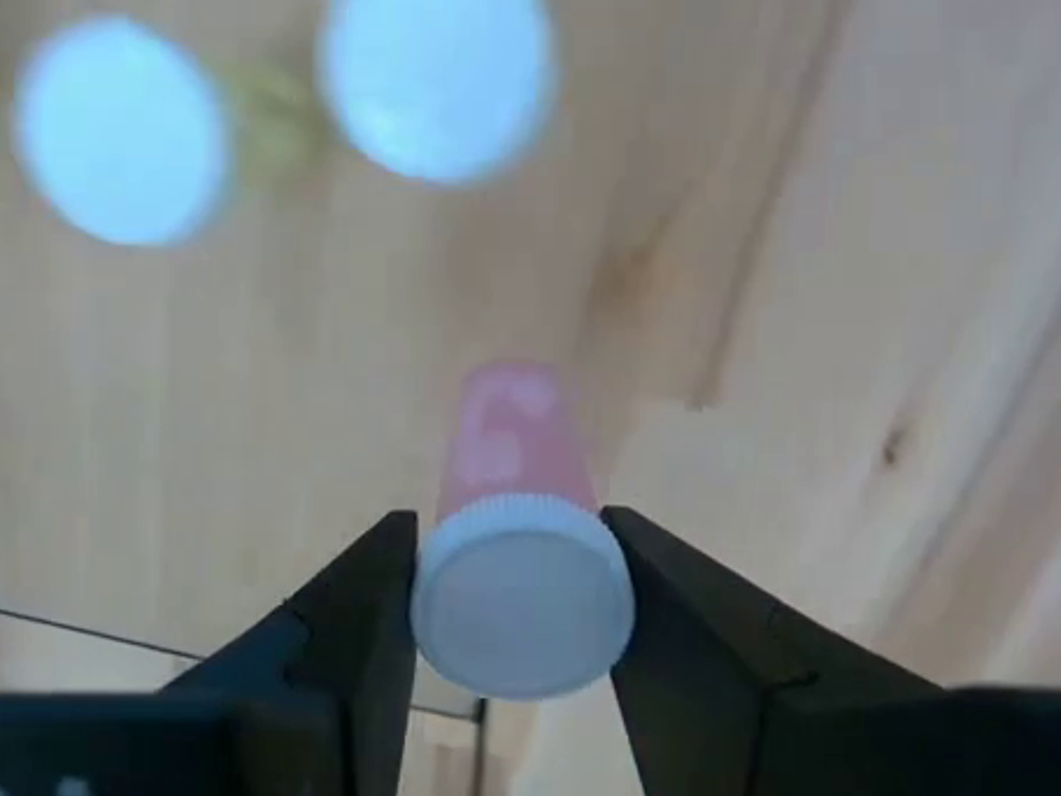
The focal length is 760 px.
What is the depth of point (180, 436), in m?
0.178
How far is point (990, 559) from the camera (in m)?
0.220
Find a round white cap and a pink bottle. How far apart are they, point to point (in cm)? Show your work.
Round white cap: at (122, 117), depth ≈ 9.4 cm
Pink bottle: at (524, 599), depth ≈ 8.6 cm
Difference in the image plane ≈ 7.6 cm
Depth difference = 9.4 - 8.6 = 0.8 cm
Total distance = sqrt(difference in the image plane^2 + depth difference^2) = sqrt(7.6^2 + 0.8^2) = 7.6 cm
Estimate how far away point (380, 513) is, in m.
0.181
